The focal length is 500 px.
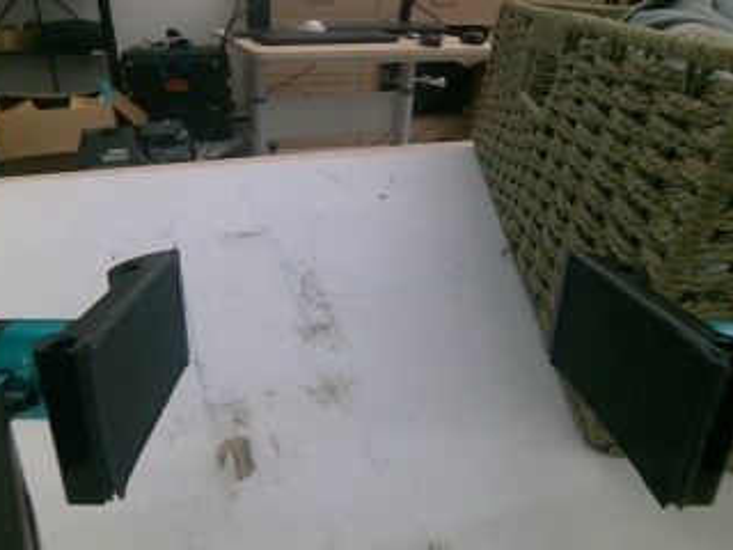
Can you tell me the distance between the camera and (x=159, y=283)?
0.090m

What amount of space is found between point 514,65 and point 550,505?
275 millimetres

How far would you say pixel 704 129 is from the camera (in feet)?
0.441

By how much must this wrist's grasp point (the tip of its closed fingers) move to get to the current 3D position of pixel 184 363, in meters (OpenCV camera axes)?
(-0.039, 0.012, -0.010)

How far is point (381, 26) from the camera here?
1.734 meters

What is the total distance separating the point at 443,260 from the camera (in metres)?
0.278

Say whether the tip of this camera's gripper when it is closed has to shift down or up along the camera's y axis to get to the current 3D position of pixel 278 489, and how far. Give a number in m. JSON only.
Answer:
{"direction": "down", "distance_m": 0.059}

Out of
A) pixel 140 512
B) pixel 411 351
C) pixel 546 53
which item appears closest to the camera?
pixel 140 512

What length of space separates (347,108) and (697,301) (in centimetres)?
188.0

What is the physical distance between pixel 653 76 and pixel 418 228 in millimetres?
163

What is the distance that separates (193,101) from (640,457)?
279.3 cm

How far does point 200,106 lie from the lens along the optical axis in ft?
8.388

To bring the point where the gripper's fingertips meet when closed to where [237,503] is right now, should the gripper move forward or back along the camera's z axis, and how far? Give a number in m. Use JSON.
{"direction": "forward", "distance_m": 0.032}

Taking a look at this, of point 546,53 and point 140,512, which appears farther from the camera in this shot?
point 546,53

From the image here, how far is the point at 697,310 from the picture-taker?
0.146 metres

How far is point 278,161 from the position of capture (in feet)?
1.324

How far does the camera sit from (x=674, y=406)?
7.2cm

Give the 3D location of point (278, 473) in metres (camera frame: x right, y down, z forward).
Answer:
(-0.028, 0.063, 0.156)

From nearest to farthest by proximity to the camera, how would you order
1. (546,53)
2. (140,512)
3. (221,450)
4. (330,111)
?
(140,512) < (221,450) < (546,53) < (330,111)

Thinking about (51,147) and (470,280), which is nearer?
(470,280)

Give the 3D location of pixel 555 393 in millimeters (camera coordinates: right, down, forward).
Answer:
(71, 45, 194)

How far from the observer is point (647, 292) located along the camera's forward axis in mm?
83

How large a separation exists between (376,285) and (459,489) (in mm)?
116

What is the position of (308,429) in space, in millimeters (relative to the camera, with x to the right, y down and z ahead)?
(-21, 54, 172)

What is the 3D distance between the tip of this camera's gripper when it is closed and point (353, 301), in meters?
0.126

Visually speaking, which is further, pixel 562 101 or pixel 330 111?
pixel 330 111

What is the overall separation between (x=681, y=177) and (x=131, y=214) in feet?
0.936
